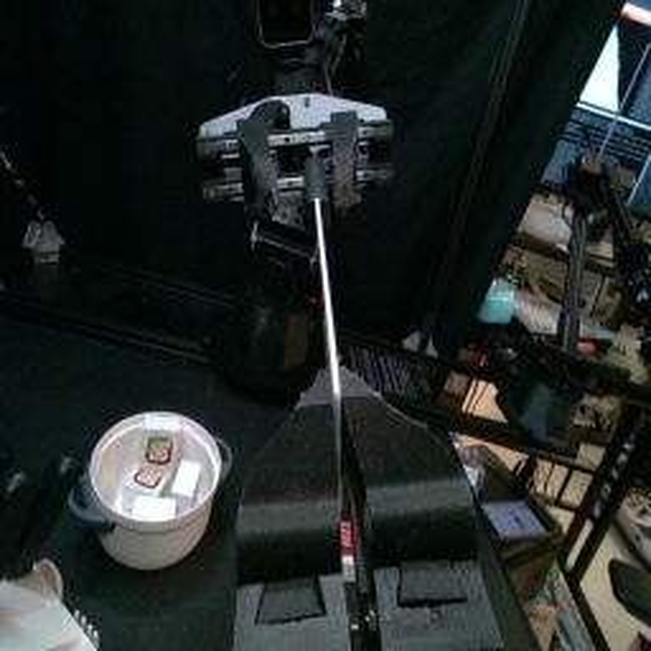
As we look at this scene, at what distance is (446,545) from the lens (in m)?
0.071

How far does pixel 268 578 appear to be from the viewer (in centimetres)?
7.0
